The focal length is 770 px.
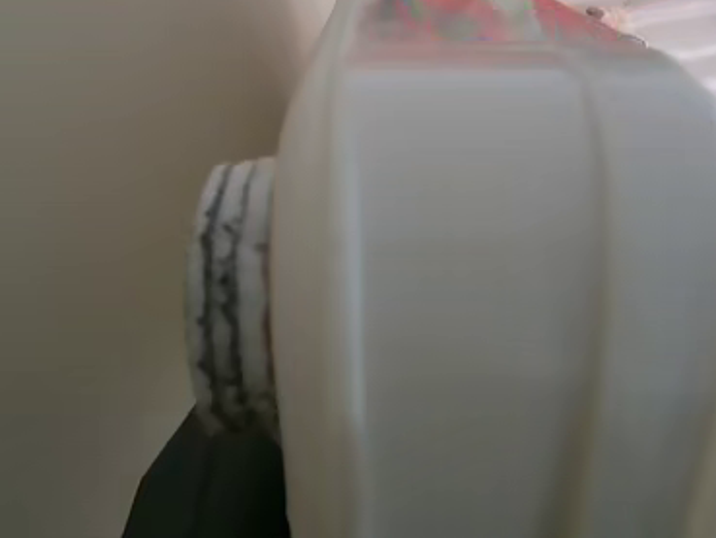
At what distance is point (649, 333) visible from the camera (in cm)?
5.6

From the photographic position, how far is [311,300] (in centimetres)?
5.6

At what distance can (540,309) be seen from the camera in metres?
0.055

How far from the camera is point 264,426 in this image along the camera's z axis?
0.203 feet

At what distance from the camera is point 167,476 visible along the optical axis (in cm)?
7.0

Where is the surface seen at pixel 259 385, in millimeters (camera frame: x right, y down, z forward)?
(-8, 9, 60)

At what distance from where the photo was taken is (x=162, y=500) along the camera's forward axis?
0.068 m

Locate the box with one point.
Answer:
(524, 373)

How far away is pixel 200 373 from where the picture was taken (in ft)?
0.201

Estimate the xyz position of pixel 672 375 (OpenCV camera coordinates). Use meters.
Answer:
(0.024, 0.008, 0.057)

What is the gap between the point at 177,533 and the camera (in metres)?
0.065
